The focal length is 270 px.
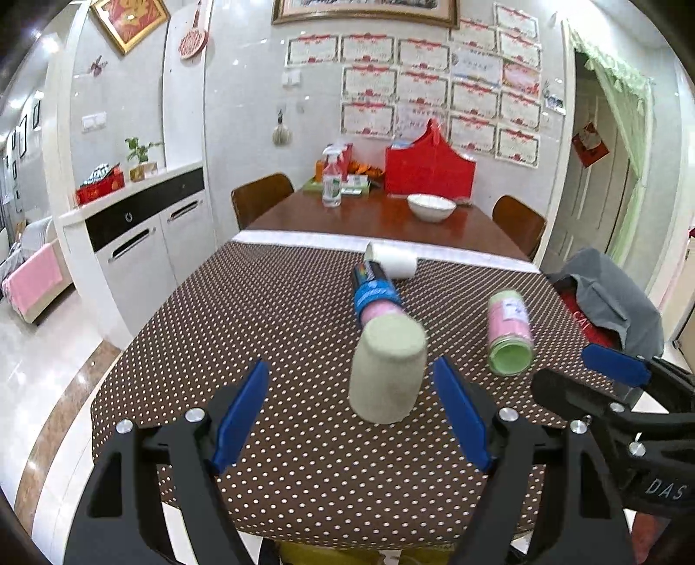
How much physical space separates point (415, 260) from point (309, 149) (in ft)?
3.62

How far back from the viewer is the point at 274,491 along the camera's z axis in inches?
7.71

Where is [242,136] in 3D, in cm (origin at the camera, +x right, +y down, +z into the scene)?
(-61.6, -88.4, 125.6)

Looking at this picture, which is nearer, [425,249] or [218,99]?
[425,249]

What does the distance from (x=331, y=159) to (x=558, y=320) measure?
83.1 centimetres

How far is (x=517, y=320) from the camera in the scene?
315mm

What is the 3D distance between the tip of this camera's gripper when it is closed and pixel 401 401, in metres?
0.15

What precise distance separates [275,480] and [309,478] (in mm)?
34

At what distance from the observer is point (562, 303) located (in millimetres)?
468

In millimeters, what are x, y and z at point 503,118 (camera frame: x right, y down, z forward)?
(817, -914, 1024)

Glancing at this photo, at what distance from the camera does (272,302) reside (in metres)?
0.44

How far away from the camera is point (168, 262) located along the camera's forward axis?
3.888 ft

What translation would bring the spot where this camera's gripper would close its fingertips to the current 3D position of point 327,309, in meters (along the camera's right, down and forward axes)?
(-0.036, -0.005, 0.307)

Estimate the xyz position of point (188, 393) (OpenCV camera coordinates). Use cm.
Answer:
(-20.6, 13.0, 27.7)

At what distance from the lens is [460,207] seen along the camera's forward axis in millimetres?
1040

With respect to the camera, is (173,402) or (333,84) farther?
(333,84)

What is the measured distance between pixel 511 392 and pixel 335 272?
1.263 feet

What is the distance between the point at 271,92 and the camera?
1.11m

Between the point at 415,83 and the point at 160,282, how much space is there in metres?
1.65

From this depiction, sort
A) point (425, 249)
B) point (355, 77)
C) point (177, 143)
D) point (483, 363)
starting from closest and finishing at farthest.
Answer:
point (483, 363) → point (425, 249) → point (355, 77) → point (177, 143)

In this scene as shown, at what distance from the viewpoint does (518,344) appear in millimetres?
304

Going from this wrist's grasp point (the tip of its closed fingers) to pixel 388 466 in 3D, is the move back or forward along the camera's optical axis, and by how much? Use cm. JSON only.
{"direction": "forward", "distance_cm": 9.7}

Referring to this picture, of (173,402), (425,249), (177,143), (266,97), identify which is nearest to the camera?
(173,402)

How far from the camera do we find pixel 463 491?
0.19m

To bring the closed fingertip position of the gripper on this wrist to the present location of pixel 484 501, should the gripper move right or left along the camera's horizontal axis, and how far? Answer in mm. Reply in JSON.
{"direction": "right", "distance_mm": 32}

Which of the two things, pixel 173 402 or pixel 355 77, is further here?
pixel 355 77

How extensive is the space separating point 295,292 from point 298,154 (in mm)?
1126
